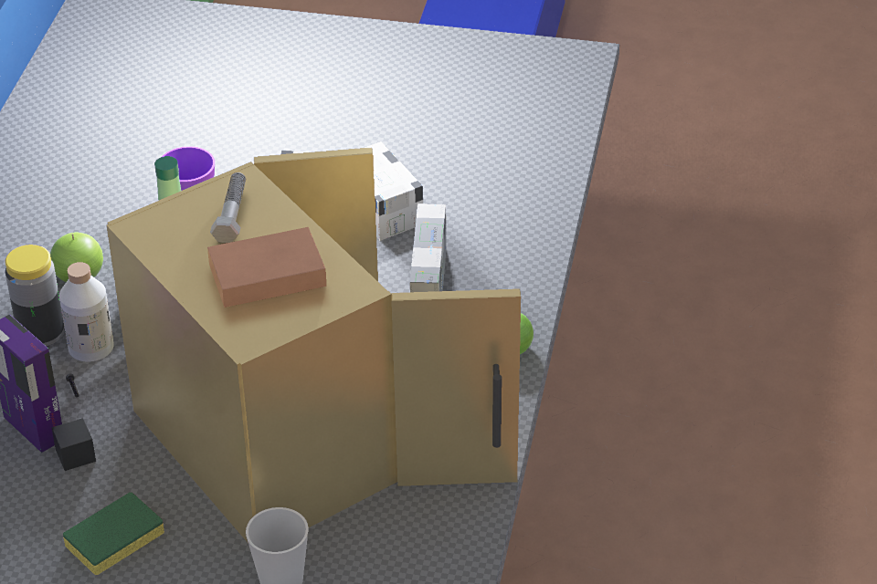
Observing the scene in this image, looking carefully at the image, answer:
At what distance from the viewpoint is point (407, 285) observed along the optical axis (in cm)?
302.0

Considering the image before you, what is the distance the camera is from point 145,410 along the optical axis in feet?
9.148

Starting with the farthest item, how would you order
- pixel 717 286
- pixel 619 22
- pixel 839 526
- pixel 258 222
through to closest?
1. pixel 619 22
2. pixel 717 286
3. pixel 839 526
4. pixel 258 222

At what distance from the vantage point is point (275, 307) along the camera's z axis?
250.4 centimetres

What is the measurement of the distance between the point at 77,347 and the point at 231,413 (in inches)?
18.05

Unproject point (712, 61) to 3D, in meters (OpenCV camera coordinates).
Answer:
(0.589, -0.497, 4.572)

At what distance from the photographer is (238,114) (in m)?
3.331

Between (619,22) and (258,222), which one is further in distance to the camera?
(619,22)

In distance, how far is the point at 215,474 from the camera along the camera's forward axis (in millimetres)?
2655

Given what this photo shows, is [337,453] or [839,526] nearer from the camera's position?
[337,453]

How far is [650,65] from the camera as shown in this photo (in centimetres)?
456.4

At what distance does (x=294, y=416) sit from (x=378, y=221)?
597 mm

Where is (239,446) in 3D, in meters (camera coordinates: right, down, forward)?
(-0.237, 0.185, 2.535)

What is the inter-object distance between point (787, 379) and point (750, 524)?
0.368m

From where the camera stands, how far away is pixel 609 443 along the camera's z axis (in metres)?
3.707

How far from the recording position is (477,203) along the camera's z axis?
3.157m

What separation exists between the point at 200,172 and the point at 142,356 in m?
0.487
